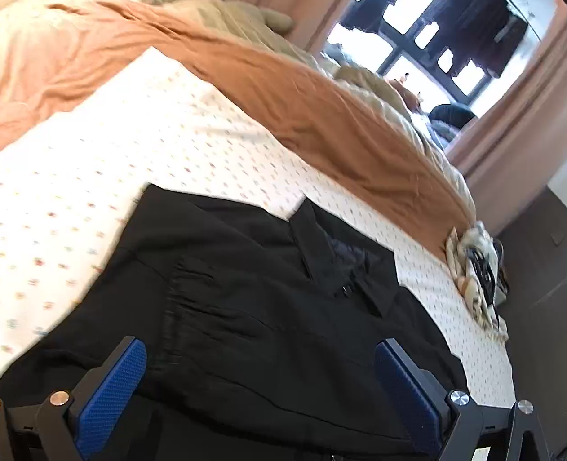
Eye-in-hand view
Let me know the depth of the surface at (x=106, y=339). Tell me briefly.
Measured from the camera, the surface at (x=106, y=339) is 13.9 centimetres away.
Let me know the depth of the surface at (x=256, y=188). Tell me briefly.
Measured from the camera, the surface at (x=256, y=188) is 39.3 centimetres away.
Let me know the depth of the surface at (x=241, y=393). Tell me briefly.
Measured from the camera, the surface at (x=241, y=393) is 16.2 centimetres away.
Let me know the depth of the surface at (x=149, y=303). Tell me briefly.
Measured from the camera, the surface at (x=149, y=303) is 17.4 centimetres away.
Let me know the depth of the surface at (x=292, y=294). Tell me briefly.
Measured from the camera, the surface at (x=292, y=294) is 25.3 centimetres away.
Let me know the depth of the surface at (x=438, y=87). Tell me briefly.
Measured from the camera, the surface at (x=438, y=87) is 173.8 centimetres away.
